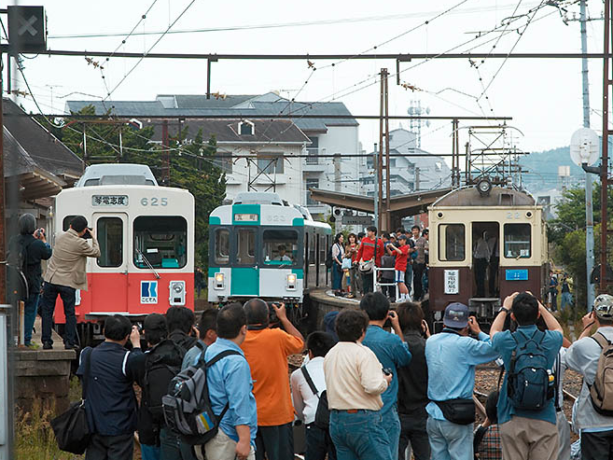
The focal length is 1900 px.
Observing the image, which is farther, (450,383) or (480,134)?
(480,134)

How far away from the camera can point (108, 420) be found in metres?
13.7

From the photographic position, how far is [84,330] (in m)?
29.9

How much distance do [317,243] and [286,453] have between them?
37454 millimetres

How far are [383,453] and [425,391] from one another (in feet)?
6.91

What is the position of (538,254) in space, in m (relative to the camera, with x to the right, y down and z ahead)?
(4.61, 0.48, 37.70)

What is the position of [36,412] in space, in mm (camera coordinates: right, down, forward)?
(-3081, 2090, 21695)

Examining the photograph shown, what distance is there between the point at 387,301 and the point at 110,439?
7.37 feet

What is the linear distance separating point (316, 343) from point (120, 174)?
18.1 m

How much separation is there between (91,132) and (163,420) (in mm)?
59626

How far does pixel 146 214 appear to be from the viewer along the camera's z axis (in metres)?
29.7

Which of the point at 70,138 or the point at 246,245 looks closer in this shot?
the point at 246,245

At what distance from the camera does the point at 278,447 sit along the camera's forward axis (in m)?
13.3

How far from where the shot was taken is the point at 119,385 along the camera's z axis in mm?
13645

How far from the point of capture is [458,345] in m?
13.5

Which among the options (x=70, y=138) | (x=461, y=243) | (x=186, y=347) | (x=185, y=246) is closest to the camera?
(x=186, y=347)

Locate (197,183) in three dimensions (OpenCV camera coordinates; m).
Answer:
(-4.39, -1.88, 76.43)

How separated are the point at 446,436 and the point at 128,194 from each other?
660 inches

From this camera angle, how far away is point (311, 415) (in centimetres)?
1373

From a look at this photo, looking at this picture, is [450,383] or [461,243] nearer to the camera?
[450,383]

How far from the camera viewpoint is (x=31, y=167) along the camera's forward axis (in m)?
36.4

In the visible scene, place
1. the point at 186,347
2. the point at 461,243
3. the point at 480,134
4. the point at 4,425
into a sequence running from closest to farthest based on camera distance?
the point at 186,347 < the point at 4,425 < the point at 461,243 < the point at 480,134

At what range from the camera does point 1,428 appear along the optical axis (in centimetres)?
1566
